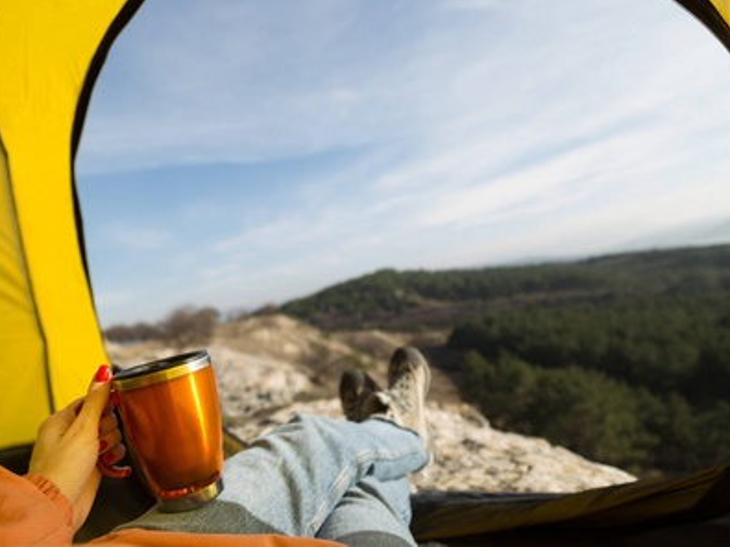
Operator: The mug rim @ [161, 370] is how far from the camera?
Robot: 44.3 centimeters
Operator: Find the distance between the spot at pixel [148, 388] and the camera.
Robot: 44.6 centimeters
Operator: What's the 3D distance the mug handle @ [109, 466] to the orange metal mug @ [172, 427]?
Robot: 8.9 centimeters
Operator: How far does the spot at pixel [148, 388] sit from the mug rim @ [161, 370]?
Robot: 1.8 centimeters
Operator: So how far away from us is the spot at pixel [161, 416] in this picture?
Robot: 45.3 centimeters
Operator: How far off is the orange metal mug @ [172, 427] from whoever took this picture?
Robot: 46.0 centimeters
Operator: Camera-to-mug handle @ [109, 466] range?
Robot: 50.0 centimeters
